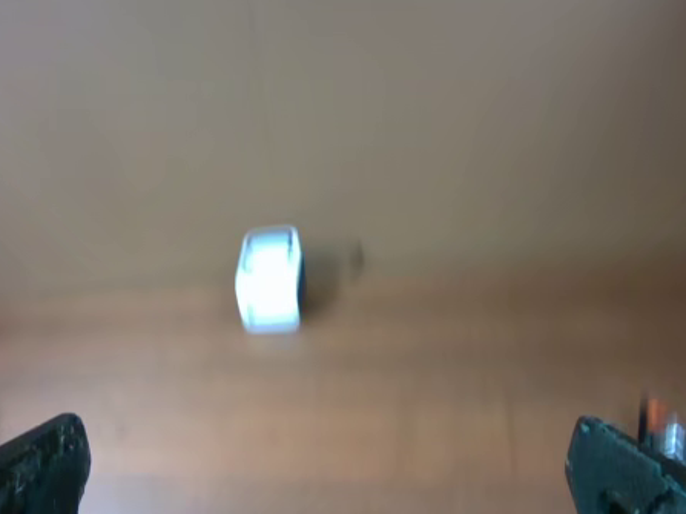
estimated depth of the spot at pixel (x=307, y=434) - 528 mm
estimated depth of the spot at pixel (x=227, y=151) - 760 mm
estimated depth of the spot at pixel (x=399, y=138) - 723 mm
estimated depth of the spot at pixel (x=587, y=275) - 699 mm
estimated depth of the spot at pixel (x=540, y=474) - 446 mm
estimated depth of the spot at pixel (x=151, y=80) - 717 mm
